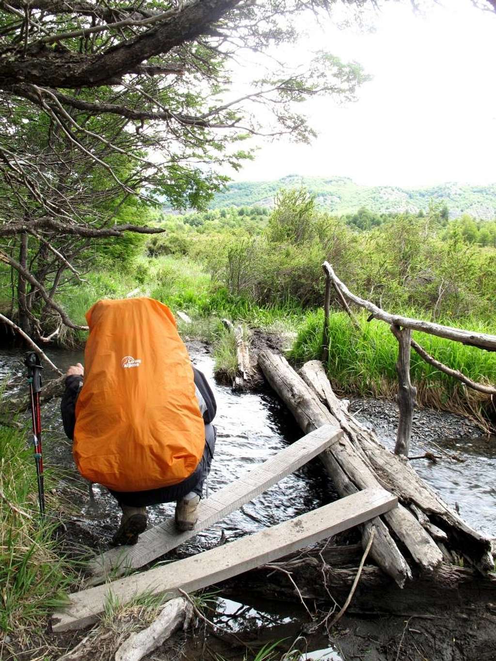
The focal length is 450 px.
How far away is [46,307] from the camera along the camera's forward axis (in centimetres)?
937

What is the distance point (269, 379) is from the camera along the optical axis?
699cm

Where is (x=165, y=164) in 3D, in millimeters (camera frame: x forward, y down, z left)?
(6395, -2338, 1162)

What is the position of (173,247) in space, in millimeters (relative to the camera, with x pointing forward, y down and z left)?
(32000, -5866, 5235)

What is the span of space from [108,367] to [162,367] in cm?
28

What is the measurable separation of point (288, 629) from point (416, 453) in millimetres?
2973

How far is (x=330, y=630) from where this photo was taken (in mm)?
2539

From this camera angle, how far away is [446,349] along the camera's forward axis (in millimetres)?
6250

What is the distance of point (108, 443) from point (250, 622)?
1359 mm

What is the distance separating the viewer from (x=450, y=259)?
30.7 ft

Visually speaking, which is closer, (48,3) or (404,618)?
(404,618)

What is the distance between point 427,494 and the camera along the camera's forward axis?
10.8ft

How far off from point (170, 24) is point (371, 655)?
11.3ft

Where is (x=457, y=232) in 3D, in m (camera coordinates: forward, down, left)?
(9.91, -2.14, -4.58)

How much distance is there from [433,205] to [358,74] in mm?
6992

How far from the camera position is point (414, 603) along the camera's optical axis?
2689mm

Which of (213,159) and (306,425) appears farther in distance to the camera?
(213,159)

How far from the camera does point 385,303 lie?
1019 centimetres

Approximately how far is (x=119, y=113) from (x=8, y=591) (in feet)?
9.76

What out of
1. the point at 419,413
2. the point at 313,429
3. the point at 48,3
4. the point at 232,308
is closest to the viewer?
the point at 48,3

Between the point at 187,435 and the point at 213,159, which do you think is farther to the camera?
the point at 213,159

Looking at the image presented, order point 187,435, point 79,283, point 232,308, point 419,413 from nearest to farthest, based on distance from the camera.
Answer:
point 187,435, point 419,413, point 79,283, point 232,308

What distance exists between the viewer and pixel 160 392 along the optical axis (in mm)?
2367
